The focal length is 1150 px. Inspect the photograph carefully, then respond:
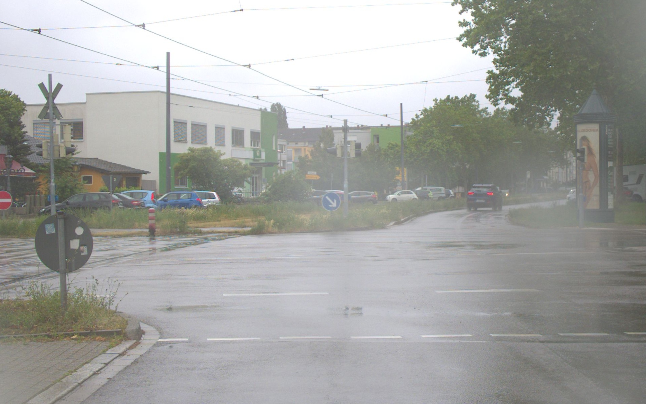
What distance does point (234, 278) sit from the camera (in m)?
18.2

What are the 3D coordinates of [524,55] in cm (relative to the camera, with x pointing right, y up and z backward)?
(926, 642, -5249)

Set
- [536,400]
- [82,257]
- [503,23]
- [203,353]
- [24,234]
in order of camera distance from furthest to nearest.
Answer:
[503,23]
[24,234]
[82,257]
[203,353]
[536,400]

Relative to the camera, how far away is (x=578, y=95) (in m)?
54.9

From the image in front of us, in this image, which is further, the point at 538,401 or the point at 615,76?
the point at 615,76

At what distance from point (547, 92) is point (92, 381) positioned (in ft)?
161

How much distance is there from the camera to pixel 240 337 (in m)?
11.4

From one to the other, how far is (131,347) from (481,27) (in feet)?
153

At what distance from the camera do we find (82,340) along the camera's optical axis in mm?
10689

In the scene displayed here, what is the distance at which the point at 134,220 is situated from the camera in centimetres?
4228

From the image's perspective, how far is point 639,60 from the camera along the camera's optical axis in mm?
51381

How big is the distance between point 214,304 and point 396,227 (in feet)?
79.1

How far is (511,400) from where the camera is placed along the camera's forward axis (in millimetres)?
8043

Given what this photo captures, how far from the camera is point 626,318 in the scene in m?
13.0

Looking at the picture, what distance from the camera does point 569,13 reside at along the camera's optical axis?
4890 cm

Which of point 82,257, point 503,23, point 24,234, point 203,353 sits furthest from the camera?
point 503,23

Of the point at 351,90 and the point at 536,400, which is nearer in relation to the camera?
the point at 536,400

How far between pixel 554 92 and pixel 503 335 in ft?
149

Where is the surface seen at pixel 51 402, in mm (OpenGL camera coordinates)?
(-1864, -1402, -7970)

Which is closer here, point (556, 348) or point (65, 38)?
point (65, 38)

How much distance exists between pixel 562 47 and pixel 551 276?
32483 mm

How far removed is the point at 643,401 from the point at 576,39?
138 ft

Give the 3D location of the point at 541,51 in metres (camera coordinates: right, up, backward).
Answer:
(9.48, 6.25, -49.48)
